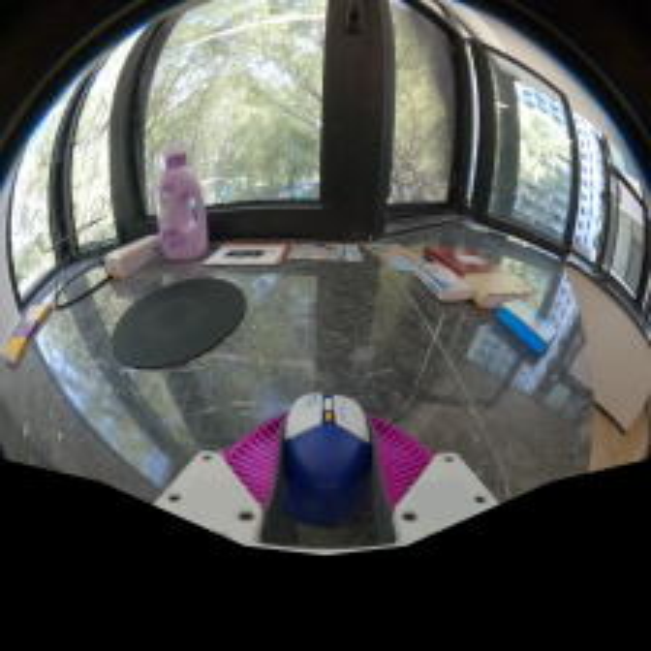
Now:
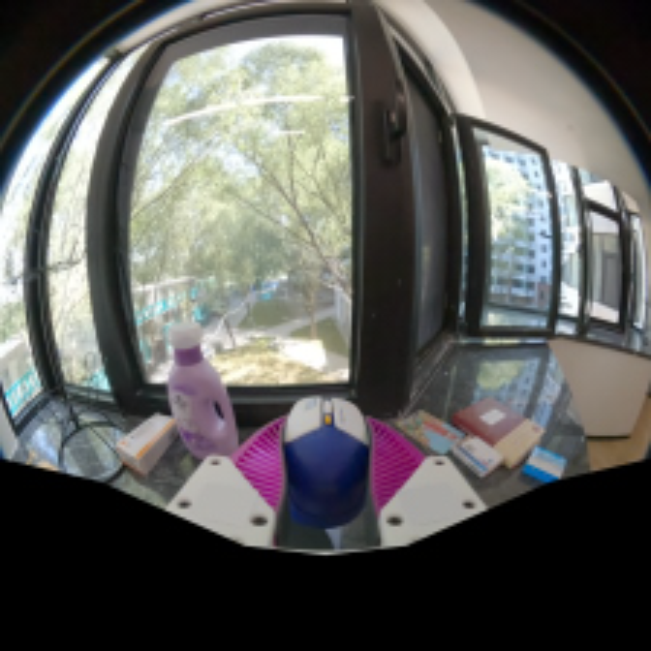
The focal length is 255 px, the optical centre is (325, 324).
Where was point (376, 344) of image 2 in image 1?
[343, 159]
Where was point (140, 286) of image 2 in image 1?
[153, 139]
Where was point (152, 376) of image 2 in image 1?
[153, 210]
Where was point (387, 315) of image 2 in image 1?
[354, 134]
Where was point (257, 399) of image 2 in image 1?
[232, 209]
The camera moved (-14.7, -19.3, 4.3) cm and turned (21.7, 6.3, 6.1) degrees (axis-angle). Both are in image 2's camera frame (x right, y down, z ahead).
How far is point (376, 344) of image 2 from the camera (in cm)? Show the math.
Match in image 1: (343, 159)
Lens distortion: too large to triangulate
Depth ≈ 50.2 cm
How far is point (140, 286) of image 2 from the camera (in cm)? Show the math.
Match in image 1: (153, 139)
Lens distortion: too large to triangulate
Depth ≈ 47.5 cm
